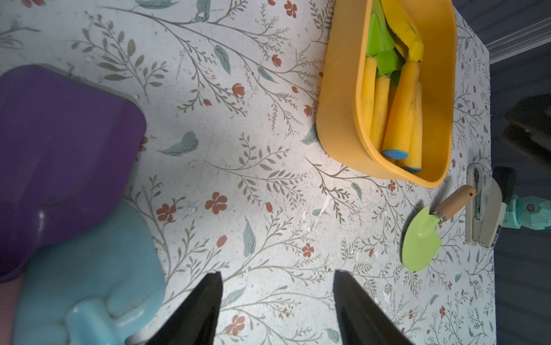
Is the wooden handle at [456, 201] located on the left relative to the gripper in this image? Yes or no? no
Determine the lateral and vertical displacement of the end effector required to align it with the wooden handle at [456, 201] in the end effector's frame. 29.5 centimeters to the right, 9.3 centimeters down
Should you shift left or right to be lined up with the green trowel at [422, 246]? right
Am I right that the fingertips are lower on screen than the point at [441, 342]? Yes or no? no
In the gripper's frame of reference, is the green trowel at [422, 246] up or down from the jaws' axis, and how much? 13.7 centimeters down
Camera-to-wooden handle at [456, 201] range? about 31.3 centimeters
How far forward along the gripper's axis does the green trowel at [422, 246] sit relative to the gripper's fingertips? about 15.1 centimeters
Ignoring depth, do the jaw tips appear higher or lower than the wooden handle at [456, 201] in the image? lower
